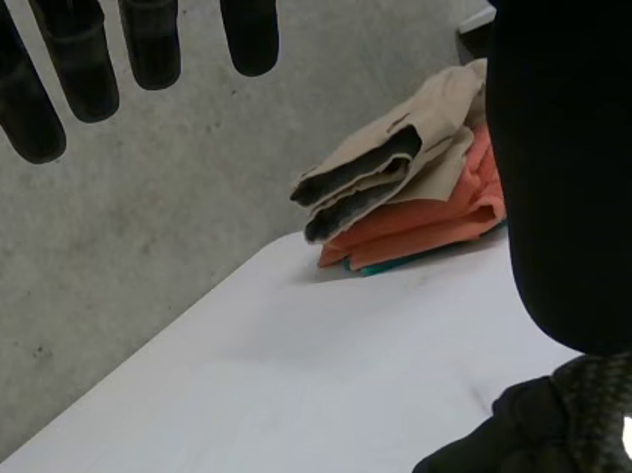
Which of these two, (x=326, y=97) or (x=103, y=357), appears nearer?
(x=103, y=357)

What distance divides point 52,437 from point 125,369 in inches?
4.90

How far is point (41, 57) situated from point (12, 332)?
13.49 inches

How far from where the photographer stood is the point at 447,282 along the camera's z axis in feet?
1.823

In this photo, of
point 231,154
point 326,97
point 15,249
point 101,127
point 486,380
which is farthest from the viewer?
point 326,97

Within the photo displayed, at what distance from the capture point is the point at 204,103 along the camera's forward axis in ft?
3.047

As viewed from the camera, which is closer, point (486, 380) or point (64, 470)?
point (486, 380)

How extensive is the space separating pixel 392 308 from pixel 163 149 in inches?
18.14

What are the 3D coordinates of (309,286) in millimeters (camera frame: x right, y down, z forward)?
(-8, 60, 698)

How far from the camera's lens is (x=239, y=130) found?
0.979 m

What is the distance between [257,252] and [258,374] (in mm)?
442

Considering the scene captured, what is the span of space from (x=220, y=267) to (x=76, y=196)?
0.831 feet

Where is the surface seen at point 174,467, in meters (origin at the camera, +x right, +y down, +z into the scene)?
(-0.111, 0.181, 0.445)

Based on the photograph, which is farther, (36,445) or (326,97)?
(326,97)

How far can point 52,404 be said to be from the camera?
662 millimetres

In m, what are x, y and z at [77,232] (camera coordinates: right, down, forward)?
(-0.301, -0.005, 0.725)

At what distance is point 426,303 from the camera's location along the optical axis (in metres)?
0.533

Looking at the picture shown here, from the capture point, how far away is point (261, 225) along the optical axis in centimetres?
98.6

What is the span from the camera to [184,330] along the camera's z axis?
0.753 metres

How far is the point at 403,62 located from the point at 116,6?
78.5 cm

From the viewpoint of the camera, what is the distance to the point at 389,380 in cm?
44.0

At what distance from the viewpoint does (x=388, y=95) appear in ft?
4.465

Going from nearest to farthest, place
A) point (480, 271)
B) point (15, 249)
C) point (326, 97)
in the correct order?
point (480, 271), point (15, 249), point (326, 97)
